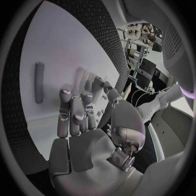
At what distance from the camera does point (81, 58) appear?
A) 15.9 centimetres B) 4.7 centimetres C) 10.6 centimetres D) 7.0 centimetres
C)
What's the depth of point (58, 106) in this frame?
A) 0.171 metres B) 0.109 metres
B)
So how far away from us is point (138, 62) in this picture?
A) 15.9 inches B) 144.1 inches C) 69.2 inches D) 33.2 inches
D)
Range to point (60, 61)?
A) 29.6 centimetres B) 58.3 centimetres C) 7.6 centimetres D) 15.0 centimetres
C)
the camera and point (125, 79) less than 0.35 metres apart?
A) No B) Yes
A)
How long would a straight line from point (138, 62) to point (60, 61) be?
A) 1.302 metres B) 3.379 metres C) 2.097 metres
A)
